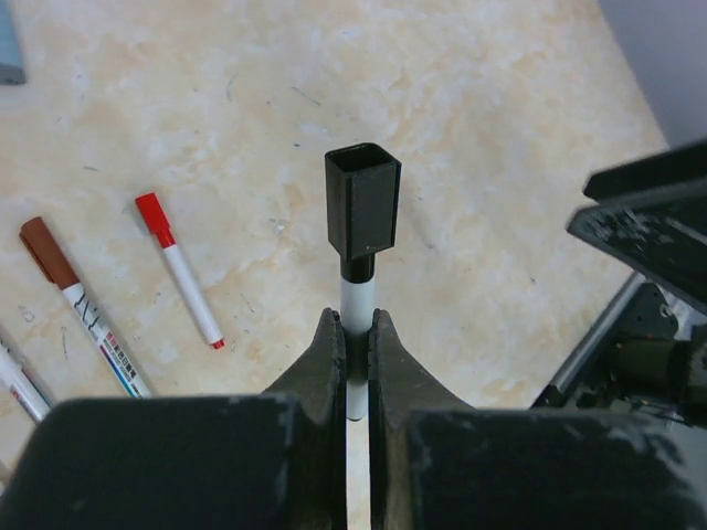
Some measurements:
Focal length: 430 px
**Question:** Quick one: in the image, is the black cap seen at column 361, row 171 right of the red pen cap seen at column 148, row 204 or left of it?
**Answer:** right

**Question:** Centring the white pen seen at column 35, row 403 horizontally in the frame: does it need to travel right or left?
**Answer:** right

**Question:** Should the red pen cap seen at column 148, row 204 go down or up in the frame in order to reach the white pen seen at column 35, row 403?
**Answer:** down

